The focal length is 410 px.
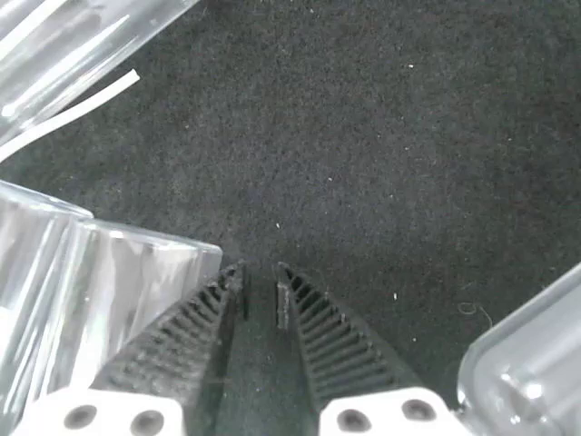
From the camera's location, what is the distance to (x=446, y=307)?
5.36 inches

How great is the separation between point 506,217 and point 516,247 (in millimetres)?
10

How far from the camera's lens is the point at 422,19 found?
148mm

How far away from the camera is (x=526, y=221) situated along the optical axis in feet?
0.45

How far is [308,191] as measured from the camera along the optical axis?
14.2 cm

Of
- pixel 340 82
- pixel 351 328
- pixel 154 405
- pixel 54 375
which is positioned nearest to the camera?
pixel 154 405

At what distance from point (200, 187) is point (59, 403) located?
0.08m

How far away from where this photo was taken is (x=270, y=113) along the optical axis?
0.480 ft

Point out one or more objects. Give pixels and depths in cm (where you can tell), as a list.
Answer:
- thin dip tube [73,109]: 14.9 cm
- bottle [92,301]

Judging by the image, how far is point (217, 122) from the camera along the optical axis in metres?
0.15

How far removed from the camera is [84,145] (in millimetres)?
147

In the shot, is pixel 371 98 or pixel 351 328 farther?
pixel 371 98

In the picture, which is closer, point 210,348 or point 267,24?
point 210,348

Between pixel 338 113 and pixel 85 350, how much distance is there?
113mm

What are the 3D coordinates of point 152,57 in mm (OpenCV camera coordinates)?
(-48, -57, 151)

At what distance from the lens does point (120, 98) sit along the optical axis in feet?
0.49

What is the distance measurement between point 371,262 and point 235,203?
0.05 meters

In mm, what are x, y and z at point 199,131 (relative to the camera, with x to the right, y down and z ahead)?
(-31, -29, 146)
